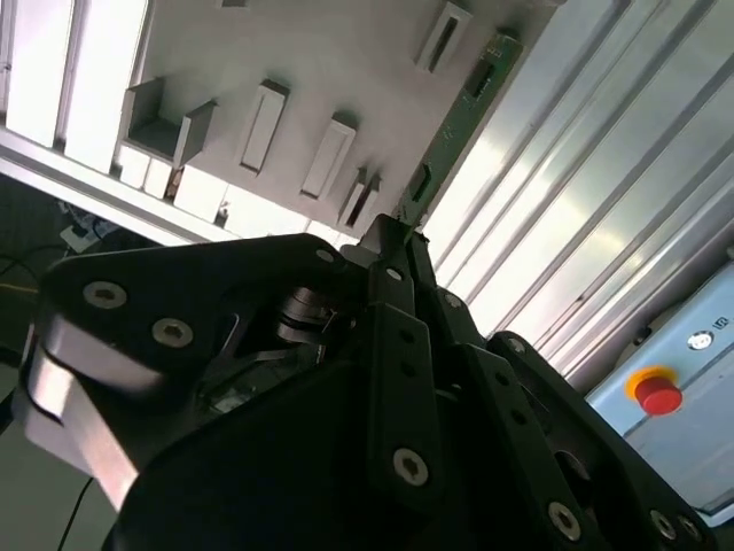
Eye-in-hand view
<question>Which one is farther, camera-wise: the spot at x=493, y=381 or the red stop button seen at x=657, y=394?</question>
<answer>The red stop button seen at x=657, y=394.</answer>
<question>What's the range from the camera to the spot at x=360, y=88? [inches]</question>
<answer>Approximately 11.0 inches.</answer>
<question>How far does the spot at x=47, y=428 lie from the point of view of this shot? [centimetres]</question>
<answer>Approximately 8.0 centimetres.</answer>
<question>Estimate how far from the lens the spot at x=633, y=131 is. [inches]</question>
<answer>Approximately 11.5 inches.</answer>
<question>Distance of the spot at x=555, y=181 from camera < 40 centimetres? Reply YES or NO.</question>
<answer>YES.</answer>
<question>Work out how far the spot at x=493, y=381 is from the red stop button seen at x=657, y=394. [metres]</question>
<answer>Approximately 0.317 metres.</answer>
